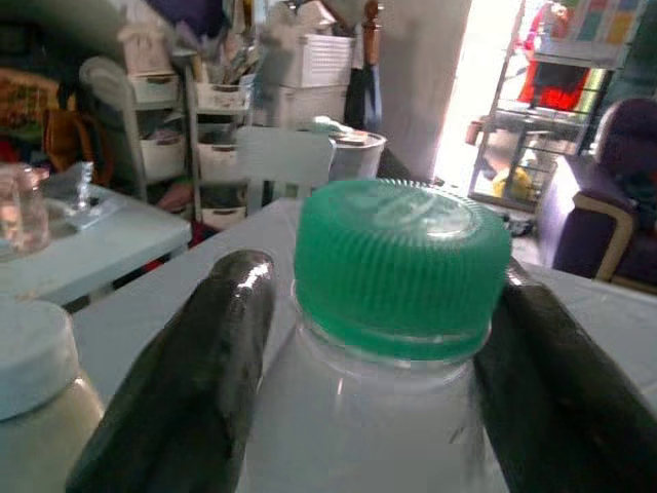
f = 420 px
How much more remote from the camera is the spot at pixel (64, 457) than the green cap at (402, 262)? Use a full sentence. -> The extra depth of the spot at pixel (64, 457) over the green cap at (402, 262) is 7.4 centimetres.
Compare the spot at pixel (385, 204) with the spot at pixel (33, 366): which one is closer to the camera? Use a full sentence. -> Between the spot at pixel (385, 204) and the spot at pixel (33, 366), the lens is nearest to the spot at pixel (385, 204).
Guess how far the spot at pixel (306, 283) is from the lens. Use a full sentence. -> The spot at pixel (306, 283) lies at roughly 7.1 centimetres from the camera.
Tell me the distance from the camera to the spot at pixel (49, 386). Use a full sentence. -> From the lens, the spot at pixel (49, 386) is about 13.0 centimetres away.
